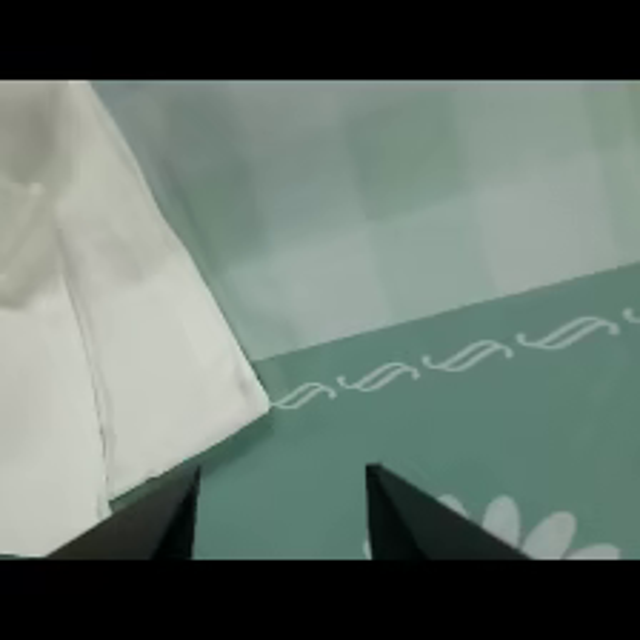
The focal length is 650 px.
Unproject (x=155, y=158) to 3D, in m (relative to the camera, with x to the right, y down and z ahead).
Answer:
(-0.051, -0.083, 0.276)

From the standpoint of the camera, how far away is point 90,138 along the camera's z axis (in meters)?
0.283

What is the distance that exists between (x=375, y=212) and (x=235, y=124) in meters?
0.067

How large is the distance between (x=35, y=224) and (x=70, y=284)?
1.24 inches

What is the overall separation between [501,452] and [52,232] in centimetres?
21.8

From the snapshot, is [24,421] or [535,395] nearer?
[535,395]

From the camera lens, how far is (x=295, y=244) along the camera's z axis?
0.263m

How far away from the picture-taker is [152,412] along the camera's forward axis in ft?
0.993

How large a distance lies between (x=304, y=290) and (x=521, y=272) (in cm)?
8.3

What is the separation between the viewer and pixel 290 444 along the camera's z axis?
285 mm

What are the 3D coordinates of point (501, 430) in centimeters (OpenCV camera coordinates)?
(8.6, 2.8, 25.1)

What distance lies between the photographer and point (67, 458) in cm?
32.0

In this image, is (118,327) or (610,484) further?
(118,327)

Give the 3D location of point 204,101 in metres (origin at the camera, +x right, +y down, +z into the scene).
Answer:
(-0.029, -0.102, 0.263)

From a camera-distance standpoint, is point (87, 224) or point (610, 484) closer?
point (610, 484)

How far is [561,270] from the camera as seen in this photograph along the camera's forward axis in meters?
0.231

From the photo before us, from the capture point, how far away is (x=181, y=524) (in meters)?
0.169

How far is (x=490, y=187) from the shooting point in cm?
23.4

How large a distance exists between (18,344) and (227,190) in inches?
5.41

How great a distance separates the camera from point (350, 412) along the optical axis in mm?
271

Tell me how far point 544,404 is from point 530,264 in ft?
0.171
